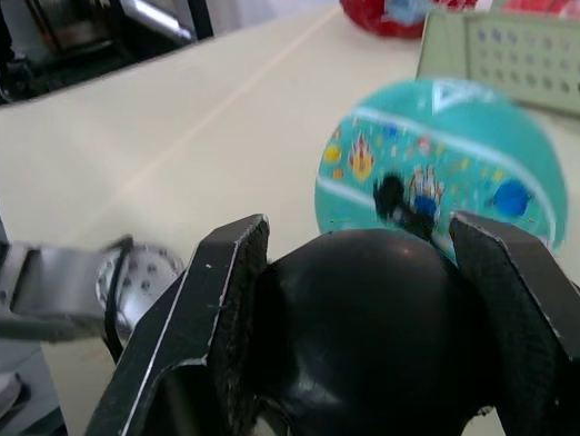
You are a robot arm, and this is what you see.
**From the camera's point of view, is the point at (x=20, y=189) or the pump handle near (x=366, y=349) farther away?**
the point at (x=20, y=189)

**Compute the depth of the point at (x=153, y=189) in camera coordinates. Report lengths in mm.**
around 495 millimetres

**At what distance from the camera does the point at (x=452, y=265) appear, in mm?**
around 87 millimetres

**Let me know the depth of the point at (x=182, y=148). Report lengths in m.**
around 0.549 metres

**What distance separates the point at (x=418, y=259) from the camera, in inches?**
around 3.2 inches

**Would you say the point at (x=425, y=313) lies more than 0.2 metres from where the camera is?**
no

